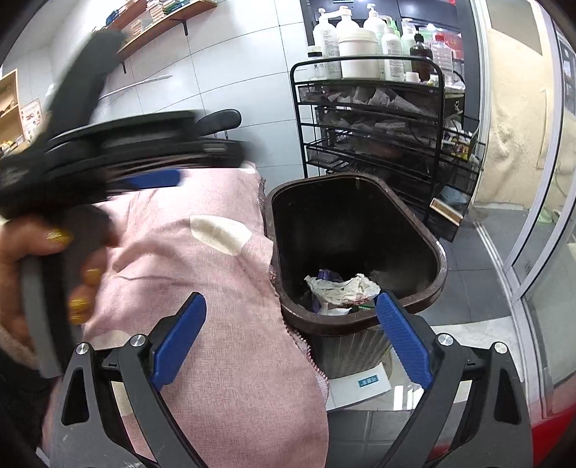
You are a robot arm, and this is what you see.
The dark brown trash bin seen at column 435, row 253 lies at a distance from pixel column 192, row 59 of about 158.5cm.
The camera depth at pixel column 143, row 92 is 119.2cm.
Depth-wise, of the white scale seen at column 364, row 384 and the dark brown trash bin seen at column 435, row 253, the nearer is the dark brown trash bin.
Of the pair pixel column 388, row 305 and pixel column 223, row 236, the one farther out is pixel column 223, row 236.
Seen from the camera, pixel column 338, row 319 lies at a depth of 18.8cm.
